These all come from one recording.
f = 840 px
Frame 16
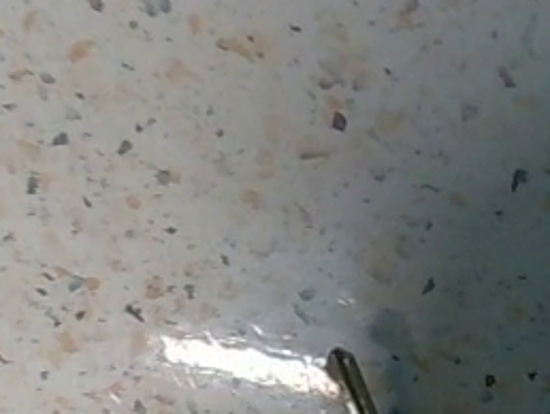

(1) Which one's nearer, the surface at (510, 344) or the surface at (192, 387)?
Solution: the surface at (510, 344)
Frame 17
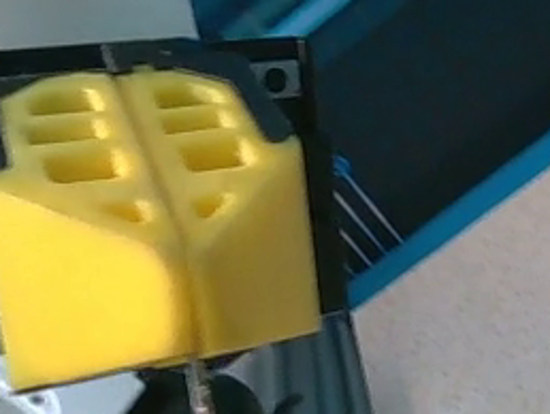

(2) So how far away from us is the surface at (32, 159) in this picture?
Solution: 13.3 centimeters
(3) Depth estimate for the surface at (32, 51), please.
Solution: 18.2 centimeters
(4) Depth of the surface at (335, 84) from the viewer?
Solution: 73.2 centimeters
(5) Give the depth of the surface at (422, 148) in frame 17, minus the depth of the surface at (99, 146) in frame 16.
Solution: 64.0 centimeters
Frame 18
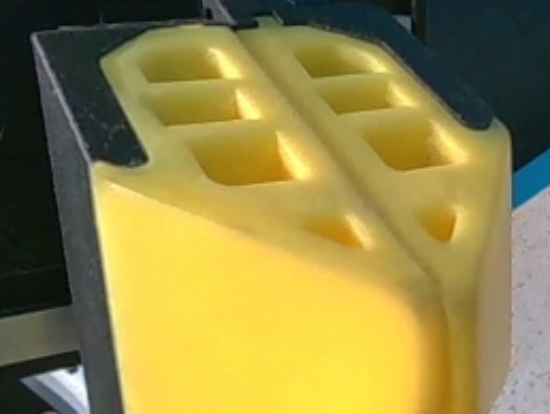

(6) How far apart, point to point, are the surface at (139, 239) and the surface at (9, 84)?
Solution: 6.2 centimeters
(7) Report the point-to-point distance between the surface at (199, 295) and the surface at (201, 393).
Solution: 1.1 centimeters
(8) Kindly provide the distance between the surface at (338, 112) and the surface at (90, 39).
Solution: 3.4 centimeters
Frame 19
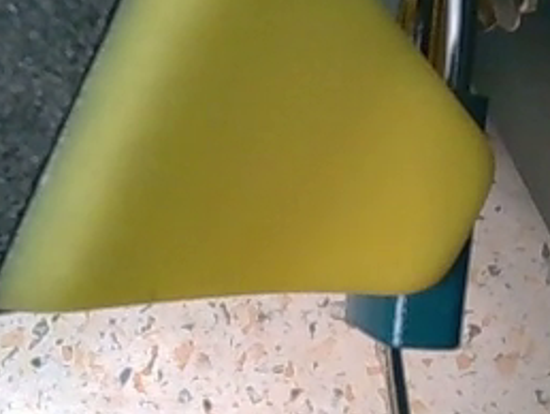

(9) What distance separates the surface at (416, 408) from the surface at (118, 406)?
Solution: 5.5 centimeters
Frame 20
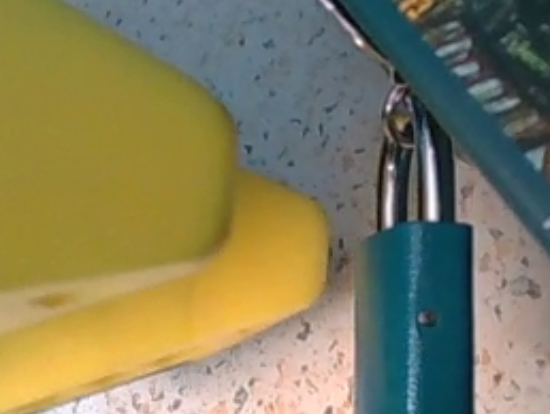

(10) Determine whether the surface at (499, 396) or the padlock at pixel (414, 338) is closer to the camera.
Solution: the padlock at pixel (414, 338)
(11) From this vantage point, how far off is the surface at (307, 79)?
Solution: 18.4 centimeters
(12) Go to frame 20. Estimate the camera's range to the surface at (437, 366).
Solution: 8.2 centimeters
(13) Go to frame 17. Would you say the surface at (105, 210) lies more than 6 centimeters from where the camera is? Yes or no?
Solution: yes
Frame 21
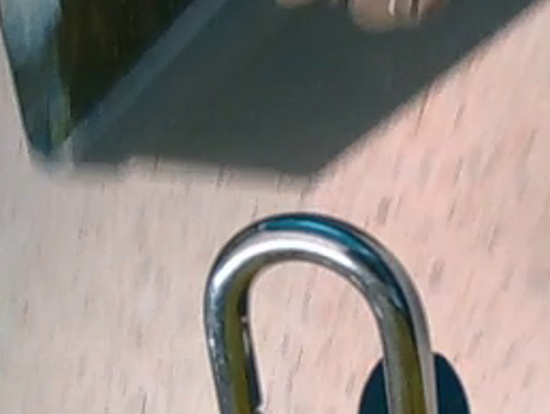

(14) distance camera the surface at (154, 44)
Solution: 16.2 centimeters
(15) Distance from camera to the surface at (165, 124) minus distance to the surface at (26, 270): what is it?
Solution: -17.6 centimeters
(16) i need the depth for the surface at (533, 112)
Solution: 18.3 centimeters
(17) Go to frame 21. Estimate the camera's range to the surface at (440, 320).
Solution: 19.9 centimeters
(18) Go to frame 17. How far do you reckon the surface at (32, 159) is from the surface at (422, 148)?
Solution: 64.6 centimeters
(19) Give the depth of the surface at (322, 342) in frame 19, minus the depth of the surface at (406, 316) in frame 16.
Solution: 4.3 centimeters
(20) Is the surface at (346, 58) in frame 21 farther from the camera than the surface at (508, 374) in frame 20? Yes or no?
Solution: yes
